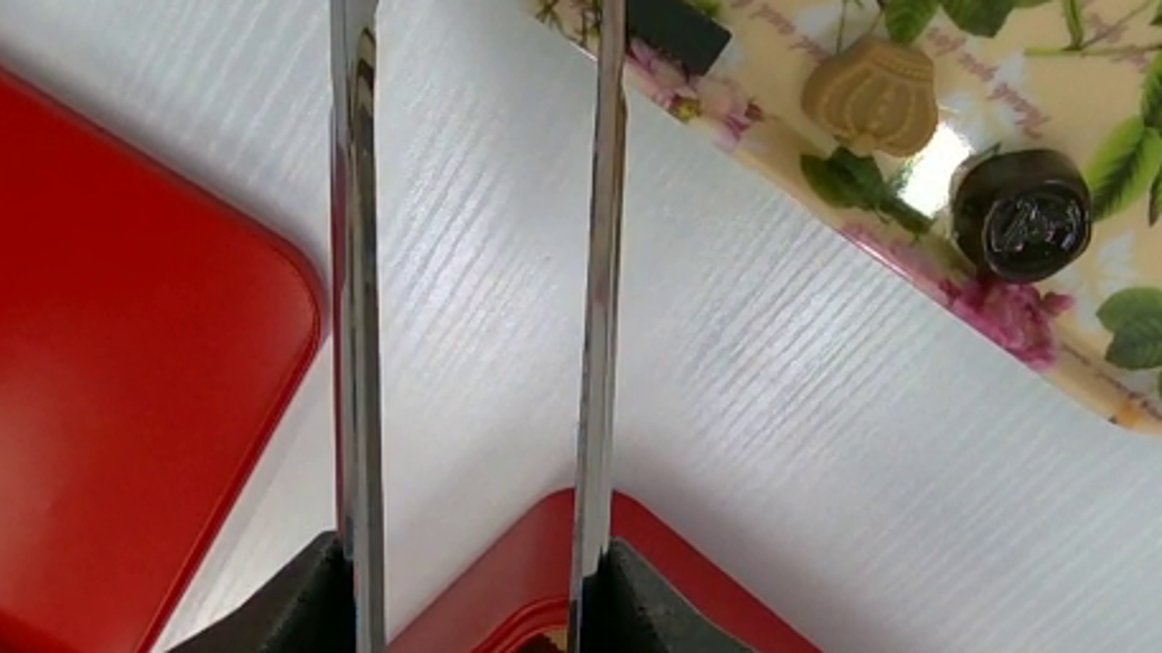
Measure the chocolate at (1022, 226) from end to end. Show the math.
Real size ~ 2.8 cm
Edges: (1022, 153), (1022, 280)
Apparent size = 280 - 153 = 127 px
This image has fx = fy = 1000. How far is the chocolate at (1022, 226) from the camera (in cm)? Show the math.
Distance from the camera = focal length * real size / apparent size = 1000 * 2.8 / 127 = 22.0 cm
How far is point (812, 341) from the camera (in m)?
0.250
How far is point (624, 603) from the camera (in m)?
0.113
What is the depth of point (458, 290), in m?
0.257
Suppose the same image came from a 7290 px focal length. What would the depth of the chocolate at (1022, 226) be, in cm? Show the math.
Distance from the camera = focal length * real size / apparent size = 7290 * 2.8 / 127 = 160.7 cm
